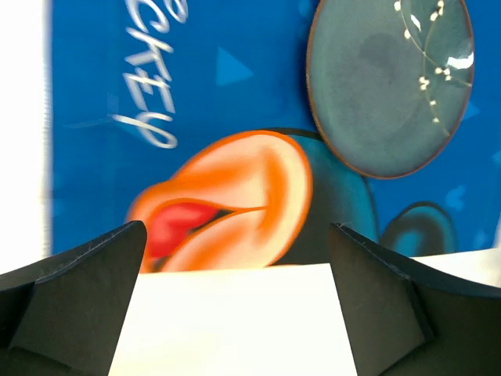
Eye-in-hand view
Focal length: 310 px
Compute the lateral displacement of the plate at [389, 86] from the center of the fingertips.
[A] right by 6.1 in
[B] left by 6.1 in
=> A
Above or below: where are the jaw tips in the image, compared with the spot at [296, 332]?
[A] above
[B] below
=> A
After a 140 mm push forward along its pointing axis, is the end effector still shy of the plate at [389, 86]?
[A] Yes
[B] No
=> A
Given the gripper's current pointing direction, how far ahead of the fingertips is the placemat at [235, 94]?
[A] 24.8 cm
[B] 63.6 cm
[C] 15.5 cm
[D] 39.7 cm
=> C
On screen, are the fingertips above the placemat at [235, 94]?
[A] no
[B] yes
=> A
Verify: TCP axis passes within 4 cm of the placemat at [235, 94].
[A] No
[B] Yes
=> B
